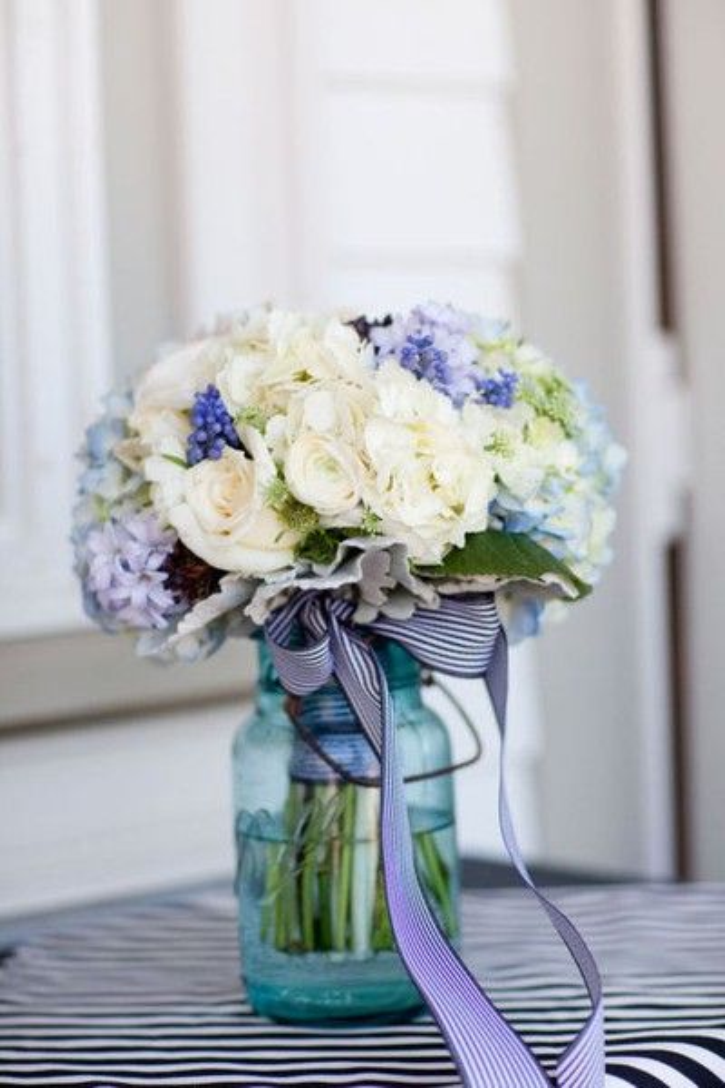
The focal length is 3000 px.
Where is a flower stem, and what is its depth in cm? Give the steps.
Position in the image: (345, 869)
Endpoints: (339, 951), (348, 786)
Span in pixels = √((348 − 339)² + (951 − 786)²) = 165 px
Actual span ≈ 7.5 cm
Depth = focal length × actual span ÷ span in pixels = 3000 × 7.5 ÷ 165 = 136.4 cm
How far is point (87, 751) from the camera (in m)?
1.813
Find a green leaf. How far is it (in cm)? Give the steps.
Position in the image: (504, 561)
Endpoints: (419, 568), (589, 586)
Span in pixels = √((589 − 419)² + (586 − 568)²) = 171 px
Actual span ≈ 7.5 cm
Depth = focal length × actual span ÷ span in pixels = 3000 × 7.5 ÷ 171 = 131.6 cm
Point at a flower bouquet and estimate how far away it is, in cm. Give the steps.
Position in the image: (347, 572)
Endpoints: (347, 316), (347, 952)
Span in pixels = 952 − 316 = 636 px
Actual span ≈ 28.3 cm
Depth = focal length × actual span ÷ span in pixels = 3000 × 28.3 ÷ 636 = 133.5 cm
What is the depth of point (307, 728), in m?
1.378
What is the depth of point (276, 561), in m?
1.297
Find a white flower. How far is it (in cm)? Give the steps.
Position in the image: (425, 468)
Endpoints: (394, 363), (446, 550)
Span in pixels = √((446 − 394)² + (550 − 363)²) = 194 px
Actual span ≈ 8.4 cm
Depth = focal length × actual span ÷ span in pixels = 3000 × 8.4 ÷ 194 = 129.9 cm
